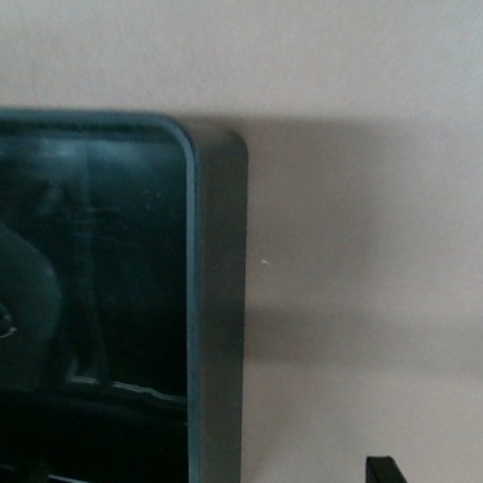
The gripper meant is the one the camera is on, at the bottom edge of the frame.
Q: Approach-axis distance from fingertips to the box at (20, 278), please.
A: 0.144 m in the pointing direction.
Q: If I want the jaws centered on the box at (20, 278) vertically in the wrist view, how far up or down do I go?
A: 0.040 m up in the wrist view.
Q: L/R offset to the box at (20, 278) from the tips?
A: 0.113 m to the left or so.
